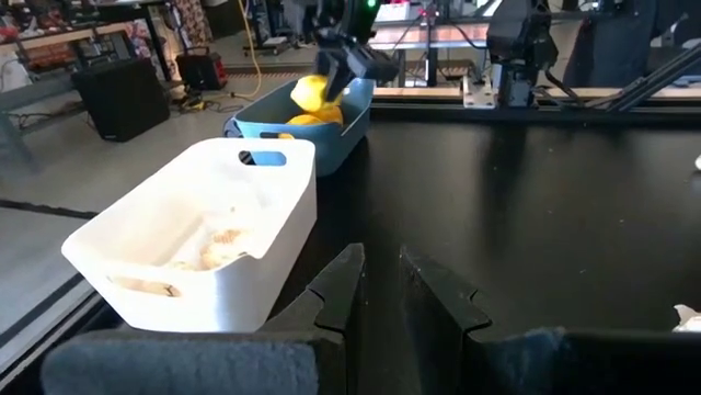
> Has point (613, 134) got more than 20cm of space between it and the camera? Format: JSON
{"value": true}
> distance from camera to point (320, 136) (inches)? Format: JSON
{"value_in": 16.4}
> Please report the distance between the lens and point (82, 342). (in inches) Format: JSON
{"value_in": 1.4}
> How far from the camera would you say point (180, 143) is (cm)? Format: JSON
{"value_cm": 282.1}
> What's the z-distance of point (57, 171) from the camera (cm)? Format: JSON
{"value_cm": 253.5}
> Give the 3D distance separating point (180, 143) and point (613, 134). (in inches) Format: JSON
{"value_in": 115.4}
